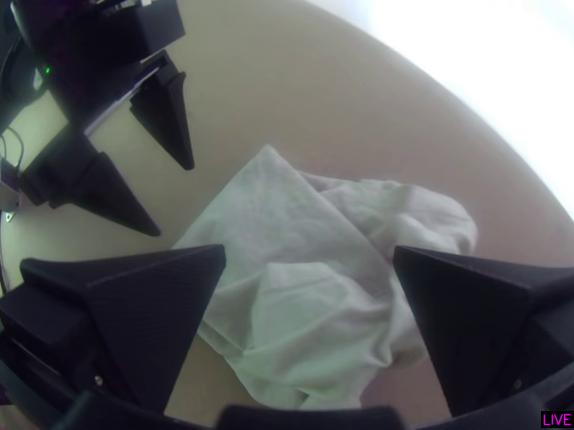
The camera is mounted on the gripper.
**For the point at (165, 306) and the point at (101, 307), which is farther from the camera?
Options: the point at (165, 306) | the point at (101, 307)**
the point at (165, 306)

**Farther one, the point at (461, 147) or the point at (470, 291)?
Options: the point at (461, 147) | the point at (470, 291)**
the point at (461, 147)

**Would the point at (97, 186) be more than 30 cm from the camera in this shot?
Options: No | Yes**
No

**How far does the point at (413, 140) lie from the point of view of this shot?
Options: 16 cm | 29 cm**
29 cm

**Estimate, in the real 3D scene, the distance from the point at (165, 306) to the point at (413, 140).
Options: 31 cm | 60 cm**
31 cm

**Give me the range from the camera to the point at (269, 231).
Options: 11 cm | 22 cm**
22 cm

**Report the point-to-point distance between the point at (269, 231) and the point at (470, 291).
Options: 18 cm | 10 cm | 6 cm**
18 cm

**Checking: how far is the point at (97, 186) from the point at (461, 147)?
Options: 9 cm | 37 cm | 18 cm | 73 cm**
37 cm

